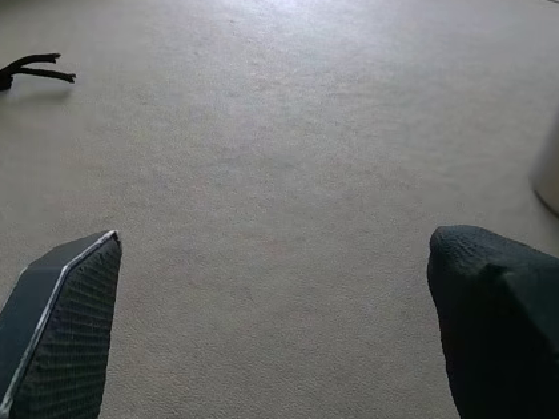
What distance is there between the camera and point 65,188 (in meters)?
0.169

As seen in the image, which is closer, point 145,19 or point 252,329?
point 252,329

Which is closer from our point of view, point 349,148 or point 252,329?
point 252,329

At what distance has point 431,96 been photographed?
0.738ft

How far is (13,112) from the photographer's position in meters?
0.195

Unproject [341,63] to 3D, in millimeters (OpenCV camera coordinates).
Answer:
(28, -66, 239)

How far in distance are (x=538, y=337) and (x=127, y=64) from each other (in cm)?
20.3

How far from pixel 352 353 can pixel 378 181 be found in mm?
69

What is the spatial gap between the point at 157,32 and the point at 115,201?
4.52 inches

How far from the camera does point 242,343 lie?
0.137 metres

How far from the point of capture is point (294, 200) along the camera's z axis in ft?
0.577

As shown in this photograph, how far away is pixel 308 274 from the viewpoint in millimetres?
155

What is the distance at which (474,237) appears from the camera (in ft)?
0.295

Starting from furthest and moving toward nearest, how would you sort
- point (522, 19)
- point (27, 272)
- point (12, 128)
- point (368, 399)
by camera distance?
point (522, 19) > point (12, 128) > point (368, 399) > point (27, 272)

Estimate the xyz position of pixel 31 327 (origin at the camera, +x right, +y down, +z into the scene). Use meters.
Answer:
(-0.030, 0.014, 0.060)

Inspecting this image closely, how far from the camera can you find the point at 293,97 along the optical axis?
0.217 m

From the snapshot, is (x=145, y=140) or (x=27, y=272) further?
(x=145, y=140)

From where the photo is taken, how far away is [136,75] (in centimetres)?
22.0

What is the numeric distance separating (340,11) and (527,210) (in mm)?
149

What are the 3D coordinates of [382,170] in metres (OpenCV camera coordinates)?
(0.036, -0.013, 0.190)

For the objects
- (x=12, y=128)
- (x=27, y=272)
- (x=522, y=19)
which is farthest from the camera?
(x=522, y=19)

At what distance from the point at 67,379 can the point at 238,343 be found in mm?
74

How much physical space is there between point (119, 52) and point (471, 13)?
0.600ft
